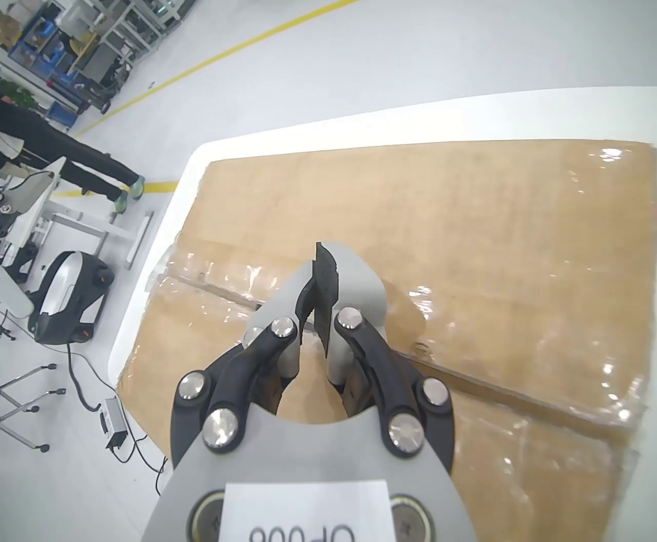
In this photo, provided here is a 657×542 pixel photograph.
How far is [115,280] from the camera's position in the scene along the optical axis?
1.873 m

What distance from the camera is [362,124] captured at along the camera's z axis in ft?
1.267

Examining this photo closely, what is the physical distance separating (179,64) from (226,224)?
381.6 cm

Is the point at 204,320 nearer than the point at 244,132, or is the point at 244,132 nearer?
the point at 204,320

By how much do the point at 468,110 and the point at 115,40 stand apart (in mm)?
6051

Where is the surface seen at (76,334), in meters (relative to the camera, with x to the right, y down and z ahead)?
(-1.755, 0.532, 1.674)

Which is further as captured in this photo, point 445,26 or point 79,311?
point 79,311

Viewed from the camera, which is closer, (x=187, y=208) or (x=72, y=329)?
(x=187, y=208)

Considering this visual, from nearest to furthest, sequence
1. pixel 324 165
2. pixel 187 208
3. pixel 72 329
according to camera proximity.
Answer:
pixel 324 165
pixel 187 208
pixel 72 329

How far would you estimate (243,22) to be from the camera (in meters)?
2.289

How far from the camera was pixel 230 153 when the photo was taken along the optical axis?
0.538m

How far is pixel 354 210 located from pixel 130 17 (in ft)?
19.223

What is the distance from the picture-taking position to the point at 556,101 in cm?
25.7

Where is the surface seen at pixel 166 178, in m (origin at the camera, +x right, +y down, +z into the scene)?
(-1.271, -0.689, 2.004)

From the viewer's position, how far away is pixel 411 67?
1.166 meters

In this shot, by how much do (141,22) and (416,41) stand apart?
4.821m

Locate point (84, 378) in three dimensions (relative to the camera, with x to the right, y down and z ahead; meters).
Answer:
(-1.700, 0.852, 1.671)

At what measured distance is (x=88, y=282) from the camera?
170.4 cm

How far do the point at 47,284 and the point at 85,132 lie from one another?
12.749ft

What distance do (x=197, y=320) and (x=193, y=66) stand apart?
3419mm

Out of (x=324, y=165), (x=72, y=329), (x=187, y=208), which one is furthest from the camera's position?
(x=72, y=329)

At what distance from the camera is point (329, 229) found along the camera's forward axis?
15.5cm

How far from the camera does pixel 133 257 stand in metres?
1.834
